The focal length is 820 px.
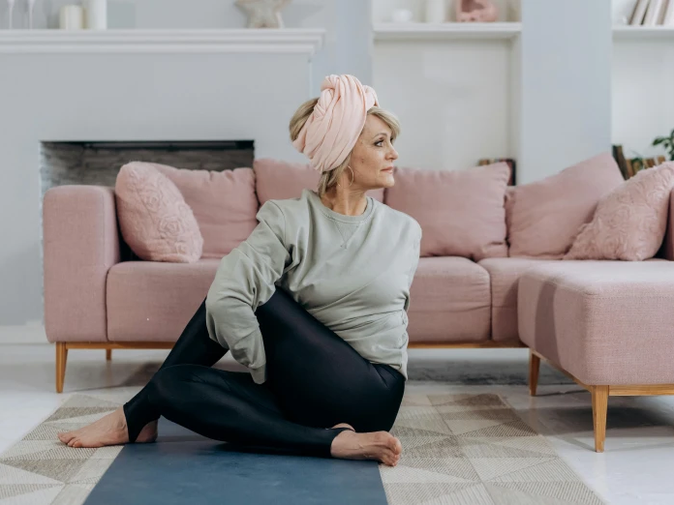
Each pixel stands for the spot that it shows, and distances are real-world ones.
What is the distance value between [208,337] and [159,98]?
2.62m

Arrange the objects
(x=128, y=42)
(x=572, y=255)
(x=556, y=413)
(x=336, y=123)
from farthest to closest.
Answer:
1. (x=128, y=42)
2. (x=572, y=255)
3. (x=556, y=413)
4. (x=336, y=123)

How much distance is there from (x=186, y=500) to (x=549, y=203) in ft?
7.28

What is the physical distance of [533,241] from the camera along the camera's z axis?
3.44 meters

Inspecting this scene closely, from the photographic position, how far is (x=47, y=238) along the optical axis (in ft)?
9.78

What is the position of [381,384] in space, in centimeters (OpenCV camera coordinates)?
(11, 34, 208)

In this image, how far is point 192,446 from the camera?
2.18 meters

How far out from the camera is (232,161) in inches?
190

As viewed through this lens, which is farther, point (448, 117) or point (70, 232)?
point (448, 117)

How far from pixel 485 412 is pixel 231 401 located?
98cm

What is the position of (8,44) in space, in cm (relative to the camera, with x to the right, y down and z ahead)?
(-176, -111, 436)

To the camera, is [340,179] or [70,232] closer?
[340,179]

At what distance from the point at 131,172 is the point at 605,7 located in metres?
2.92

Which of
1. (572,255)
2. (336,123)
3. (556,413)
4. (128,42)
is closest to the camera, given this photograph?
(336,123)

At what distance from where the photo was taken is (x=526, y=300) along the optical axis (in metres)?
2.79

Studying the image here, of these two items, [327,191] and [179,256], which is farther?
[179,256]

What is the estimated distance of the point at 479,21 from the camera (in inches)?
185

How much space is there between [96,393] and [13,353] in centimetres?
122

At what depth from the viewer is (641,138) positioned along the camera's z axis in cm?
491

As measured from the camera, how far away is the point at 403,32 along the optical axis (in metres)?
4.69

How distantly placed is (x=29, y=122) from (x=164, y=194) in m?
1.66

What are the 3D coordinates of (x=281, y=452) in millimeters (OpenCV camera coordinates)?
(-145, 521, 2130)

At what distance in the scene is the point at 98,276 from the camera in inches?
117
